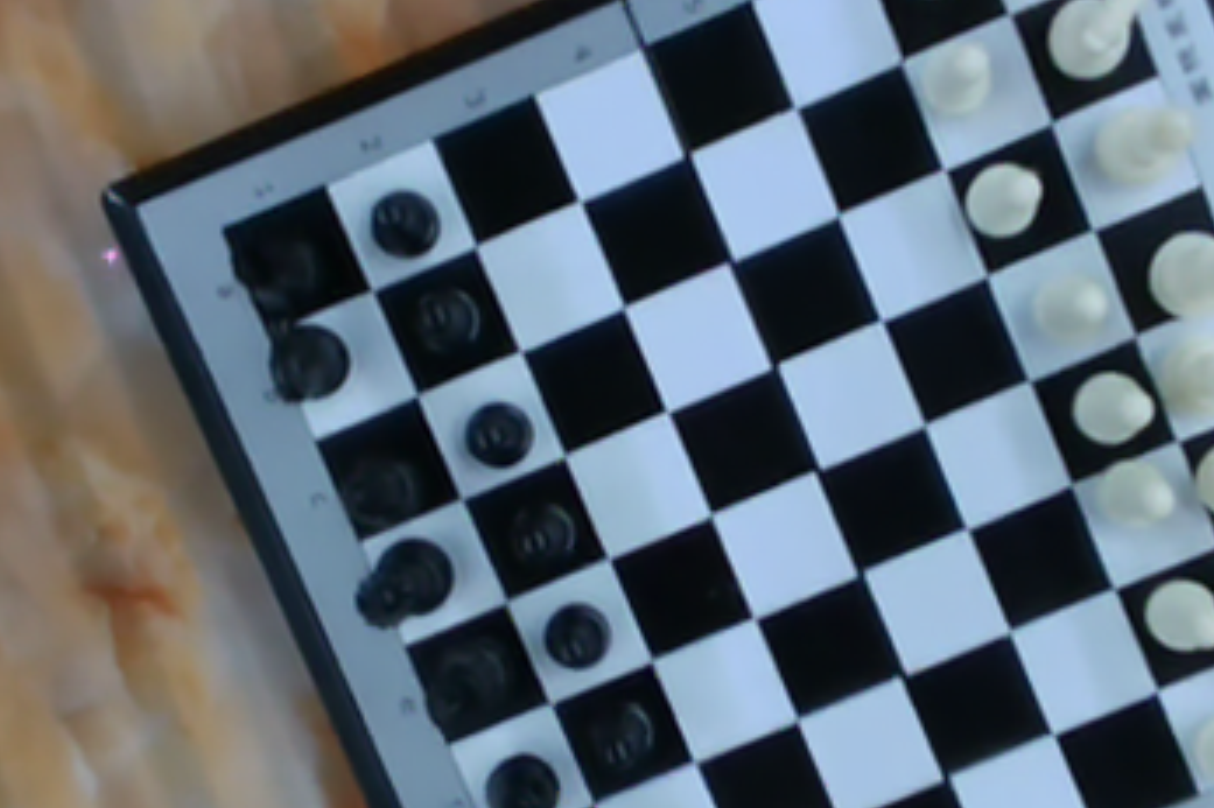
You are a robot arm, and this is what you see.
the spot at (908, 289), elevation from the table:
0.016 metres
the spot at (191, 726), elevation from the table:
0.000 metres
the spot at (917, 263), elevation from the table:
0.016 metres
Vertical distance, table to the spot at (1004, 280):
0.016 metres
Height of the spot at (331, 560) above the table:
0.017 metres
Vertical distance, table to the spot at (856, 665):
0.015 metres
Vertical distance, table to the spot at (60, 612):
0.000 metres
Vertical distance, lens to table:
0.328 metres
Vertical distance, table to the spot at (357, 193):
0.018 metres
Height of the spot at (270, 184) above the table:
0.017 metres
